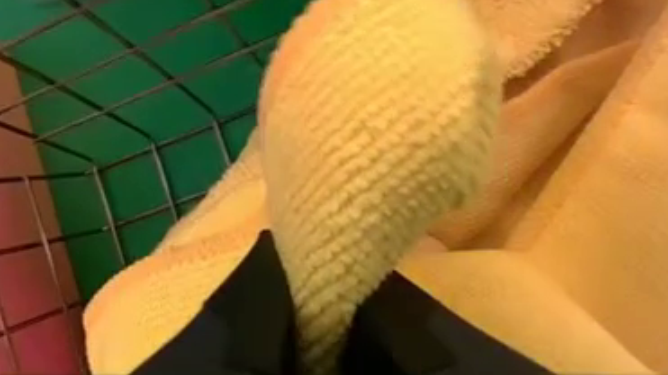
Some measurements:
Measure how far the yellow towel located at x=366, y=201 and the spot at x=29, y=175 are from each other. Use centimetres.
=> around 18.0 centimetres
Taking 5 centimetres as the threshold, is the yellow towel located at x=366, y=201 beyond it from the camera? Yes or no?
=> yes
What's the 3D distance the spot at x=130, y=89 to the spot at x=195, y=357, in centimetres?
=> around 19.3 centimetres
From where this photo was taken, how far away is the spot at x=130, y=89, in centimetres?
=> around 23.1 centimetres
How long would a straight line from the spot at x=173, y=119 to the spot at x=89, y=202 be, in centimetres?
=> around 5.1 centimetres
Which object, the spot at x=334, y=233 or the spot at x=31, y=179, has more distance to the camera?
=> the spot at x=31, y=179
The spot at x=195, y=357 and the spot at x=29, y=175: how much farther off is the second one, in centimetres?
=> around 14.8 centimetres
